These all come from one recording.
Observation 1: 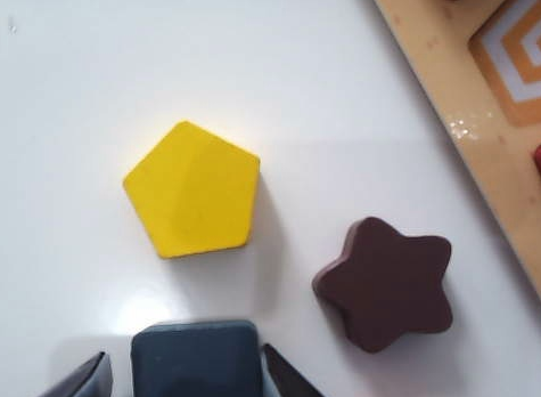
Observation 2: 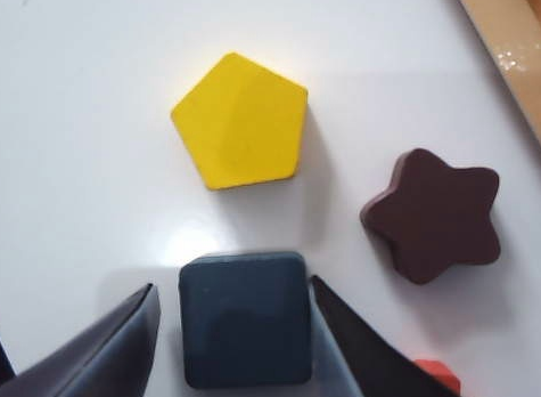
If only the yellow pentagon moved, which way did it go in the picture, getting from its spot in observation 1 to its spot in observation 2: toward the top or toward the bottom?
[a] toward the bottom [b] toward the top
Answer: b
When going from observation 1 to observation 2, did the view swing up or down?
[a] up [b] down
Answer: b
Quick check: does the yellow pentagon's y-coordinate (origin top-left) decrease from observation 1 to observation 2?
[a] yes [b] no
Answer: a
